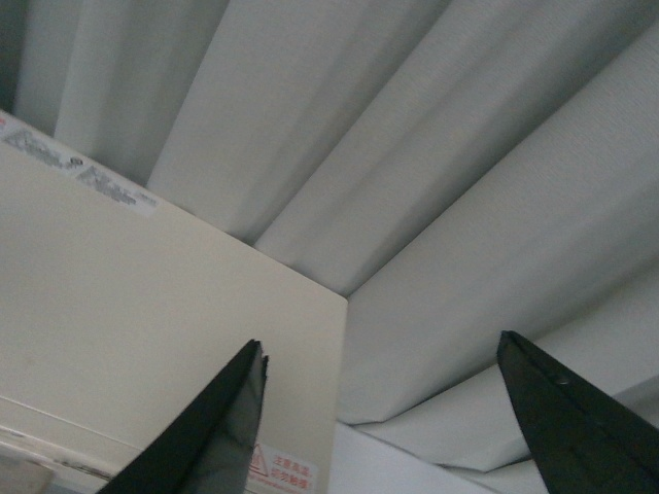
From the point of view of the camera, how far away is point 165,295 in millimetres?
278

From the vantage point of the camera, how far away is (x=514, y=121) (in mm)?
267

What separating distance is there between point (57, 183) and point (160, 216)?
7.3cm

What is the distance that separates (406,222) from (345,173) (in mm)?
71

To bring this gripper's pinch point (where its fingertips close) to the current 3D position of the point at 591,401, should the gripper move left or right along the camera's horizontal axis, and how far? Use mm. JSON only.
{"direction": "right", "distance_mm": 39}

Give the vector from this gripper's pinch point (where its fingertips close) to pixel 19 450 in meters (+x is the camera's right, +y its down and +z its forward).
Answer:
(-0.151, 0.069, 0.086)

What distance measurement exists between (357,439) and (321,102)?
1.466 feet

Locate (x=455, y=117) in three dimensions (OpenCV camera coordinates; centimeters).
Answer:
(8.3, -8.8, 26.9)

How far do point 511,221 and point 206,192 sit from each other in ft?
0.775

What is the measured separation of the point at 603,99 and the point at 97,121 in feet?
1.127

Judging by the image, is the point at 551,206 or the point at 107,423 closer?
the point at 107,423

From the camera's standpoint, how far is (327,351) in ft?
1.082

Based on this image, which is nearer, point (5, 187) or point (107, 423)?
point (107, 423)

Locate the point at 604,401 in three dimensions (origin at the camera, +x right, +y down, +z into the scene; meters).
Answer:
(0.049, 0.027, 0.073)

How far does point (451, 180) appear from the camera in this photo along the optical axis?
0.995ft

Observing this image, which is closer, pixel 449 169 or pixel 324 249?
pixel 449 169

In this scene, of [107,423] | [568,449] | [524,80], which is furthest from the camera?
[524,80]

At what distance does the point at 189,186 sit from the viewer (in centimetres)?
32.9

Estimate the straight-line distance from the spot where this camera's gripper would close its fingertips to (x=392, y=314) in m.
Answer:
0.291

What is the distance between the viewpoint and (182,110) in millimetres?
288

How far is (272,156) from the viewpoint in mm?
302

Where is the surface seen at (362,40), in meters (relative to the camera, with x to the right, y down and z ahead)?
(0.020, -0.127, 0.245)

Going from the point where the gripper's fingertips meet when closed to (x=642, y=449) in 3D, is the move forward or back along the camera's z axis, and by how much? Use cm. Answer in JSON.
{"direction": "back", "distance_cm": 3.8}

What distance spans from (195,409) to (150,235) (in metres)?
0.261

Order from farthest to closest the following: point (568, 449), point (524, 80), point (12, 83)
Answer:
point (12, 83) → point (524, 80) → point (568, 449)

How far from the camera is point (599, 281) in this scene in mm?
338

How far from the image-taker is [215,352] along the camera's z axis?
0.271m
